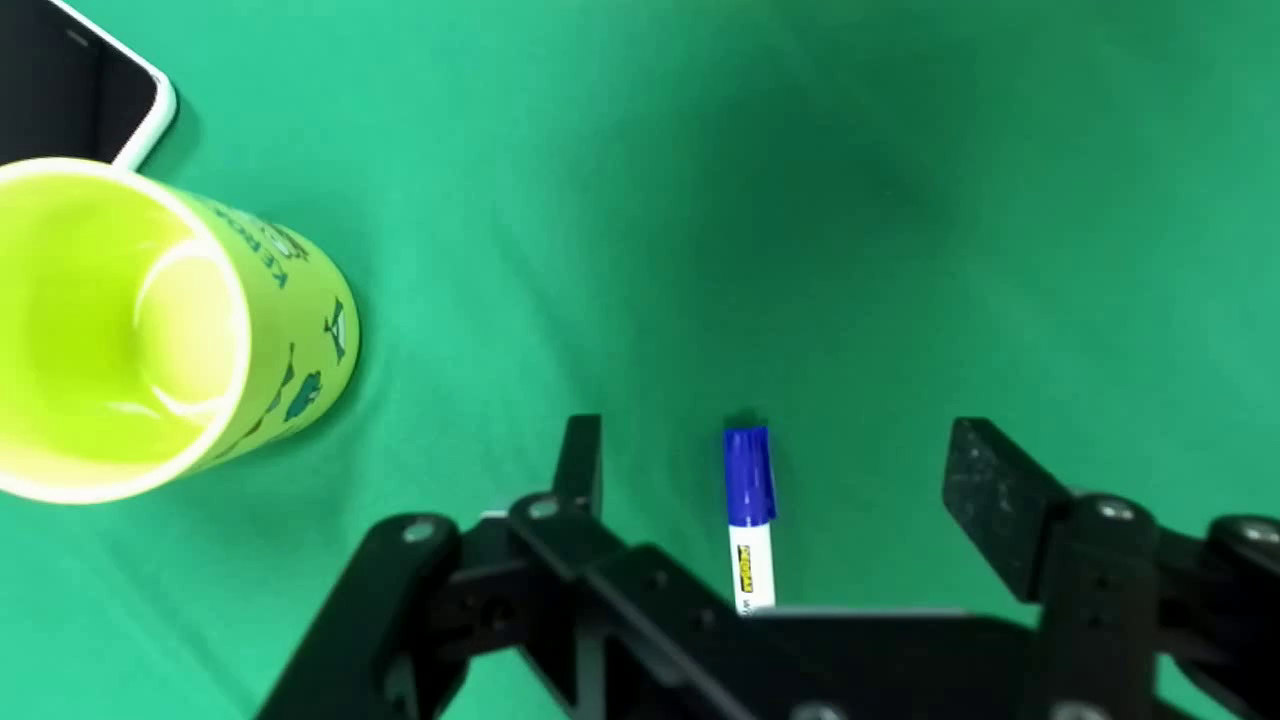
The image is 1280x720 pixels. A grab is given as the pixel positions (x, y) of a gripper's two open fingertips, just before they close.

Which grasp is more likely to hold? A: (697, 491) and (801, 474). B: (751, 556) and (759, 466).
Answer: A

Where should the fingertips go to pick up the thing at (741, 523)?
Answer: [[698, 517], [804, 507]]

